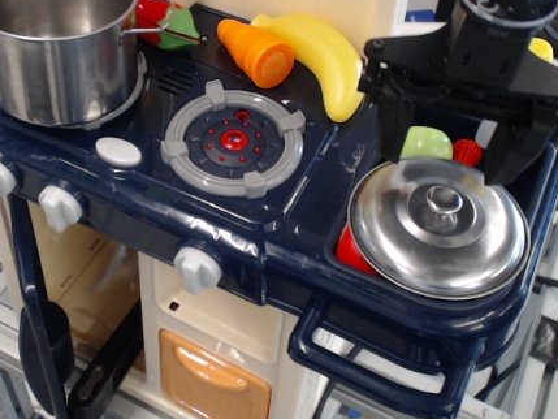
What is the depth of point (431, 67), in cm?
35.8
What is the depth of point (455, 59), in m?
0.344
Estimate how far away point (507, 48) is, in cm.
33.2
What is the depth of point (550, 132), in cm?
35.8
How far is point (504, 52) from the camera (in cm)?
33.4
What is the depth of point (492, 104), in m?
0.369
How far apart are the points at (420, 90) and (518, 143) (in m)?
0.051
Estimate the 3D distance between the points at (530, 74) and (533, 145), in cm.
3.4
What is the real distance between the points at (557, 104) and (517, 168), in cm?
3.9
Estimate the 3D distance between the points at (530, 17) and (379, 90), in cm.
7.8
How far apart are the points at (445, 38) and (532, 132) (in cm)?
5.8
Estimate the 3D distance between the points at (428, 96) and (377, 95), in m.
0.026
